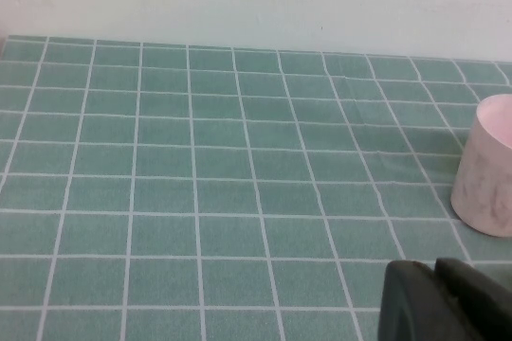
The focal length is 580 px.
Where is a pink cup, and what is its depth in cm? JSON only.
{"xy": [488, 170], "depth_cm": 42.7}
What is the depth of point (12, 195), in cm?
43.6
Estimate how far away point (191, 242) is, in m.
0.41
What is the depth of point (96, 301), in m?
0.37
